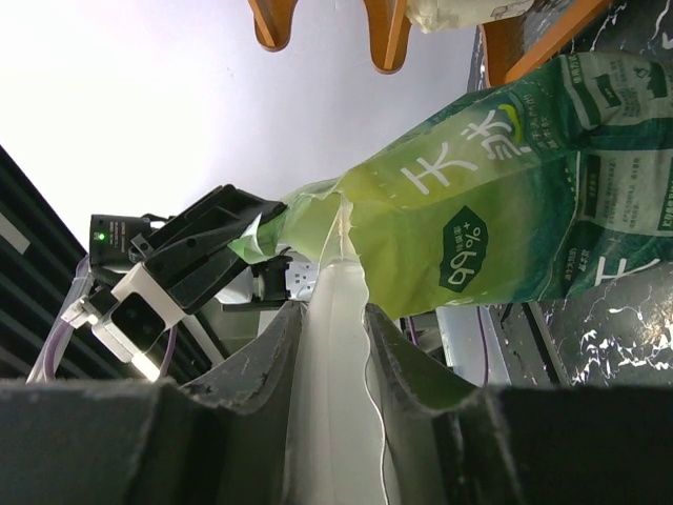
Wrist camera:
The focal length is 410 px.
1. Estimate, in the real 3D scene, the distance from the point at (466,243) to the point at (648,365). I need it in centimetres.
A string stretched from the point at (466,243) to the point at (648,365) would measure 22.8 cm.
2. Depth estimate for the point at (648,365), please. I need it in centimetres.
Looking through the camera, the point at (648,365) is about 30.7 cm away.
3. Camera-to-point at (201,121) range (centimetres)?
The camera sees the point at (201,121) at a depth of 79.0 cm.
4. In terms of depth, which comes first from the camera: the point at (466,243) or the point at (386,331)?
The point at (466,243) and the point at (386,331) differ in depth, and the closer of them is the point at (386,331).
